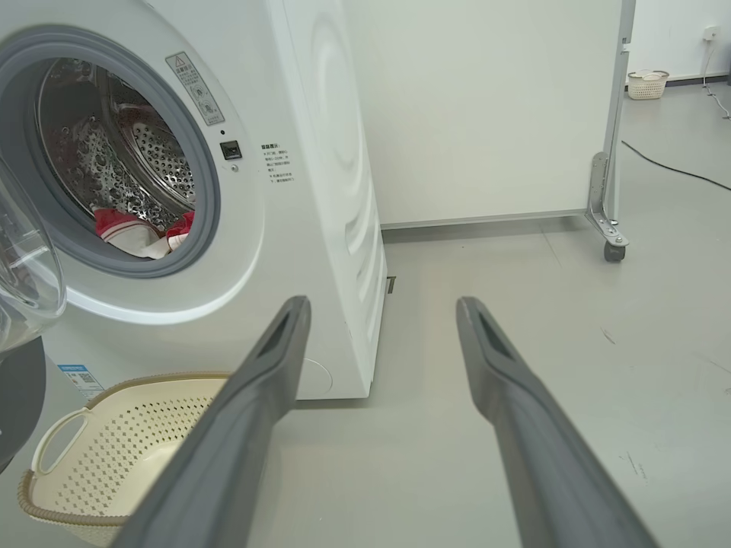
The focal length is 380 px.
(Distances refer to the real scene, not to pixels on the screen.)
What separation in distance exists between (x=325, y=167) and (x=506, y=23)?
65.7cm

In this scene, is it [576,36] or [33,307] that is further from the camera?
[576,36]

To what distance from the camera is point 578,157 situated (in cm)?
99.7

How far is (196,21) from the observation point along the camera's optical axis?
15.34 inches

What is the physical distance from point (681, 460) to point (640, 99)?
2.704 m

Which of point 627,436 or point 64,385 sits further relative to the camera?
point 64,385

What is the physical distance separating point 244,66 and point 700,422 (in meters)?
0.804

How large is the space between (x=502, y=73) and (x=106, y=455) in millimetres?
1115

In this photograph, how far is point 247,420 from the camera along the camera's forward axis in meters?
0.076

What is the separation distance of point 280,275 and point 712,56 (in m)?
3.272

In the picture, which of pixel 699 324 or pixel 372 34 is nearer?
pixel 699 324

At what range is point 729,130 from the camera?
5.558 ft

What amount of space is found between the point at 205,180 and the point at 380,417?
0.476 meters

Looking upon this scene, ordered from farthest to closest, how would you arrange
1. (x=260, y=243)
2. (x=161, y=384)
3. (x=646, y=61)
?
(x=646, y=61) > (x=161, y=384) > (x=260, y=243)

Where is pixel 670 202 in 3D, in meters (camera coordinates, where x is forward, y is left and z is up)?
(1.208, -0.986, 0.232)

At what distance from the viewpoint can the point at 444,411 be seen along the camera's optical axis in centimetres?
65.4

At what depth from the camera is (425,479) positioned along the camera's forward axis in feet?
1.804

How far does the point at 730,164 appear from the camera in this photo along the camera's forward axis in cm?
138.4

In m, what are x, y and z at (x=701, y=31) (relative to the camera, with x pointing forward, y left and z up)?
(2.311, -2.084, 1.509)

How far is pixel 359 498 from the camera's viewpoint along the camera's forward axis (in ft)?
1.771

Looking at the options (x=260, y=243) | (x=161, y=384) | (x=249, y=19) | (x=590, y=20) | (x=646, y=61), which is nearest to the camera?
(x=249, y=19)

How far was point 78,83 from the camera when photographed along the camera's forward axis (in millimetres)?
623

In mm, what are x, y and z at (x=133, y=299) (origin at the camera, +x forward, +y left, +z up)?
(614, 380, -41)
